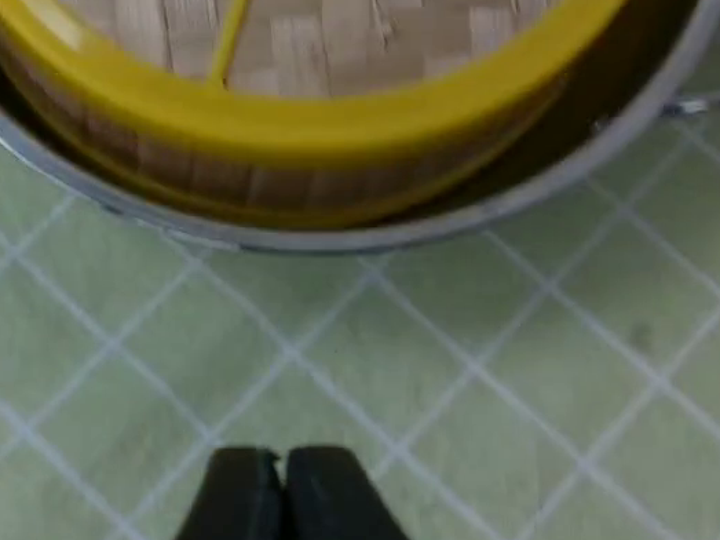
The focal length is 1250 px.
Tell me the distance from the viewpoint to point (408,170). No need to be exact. Point (408,170) sits about 35 cm away.
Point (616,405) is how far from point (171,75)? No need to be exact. It's about 19 cm.
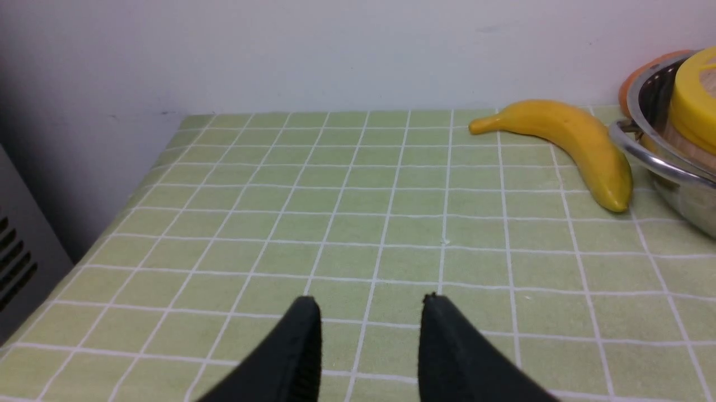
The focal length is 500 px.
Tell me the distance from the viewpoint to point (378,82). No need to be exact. Point (378,82) sits about 54 cm away.
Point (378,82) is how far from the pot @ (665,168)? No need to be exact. It's about 31 cm.
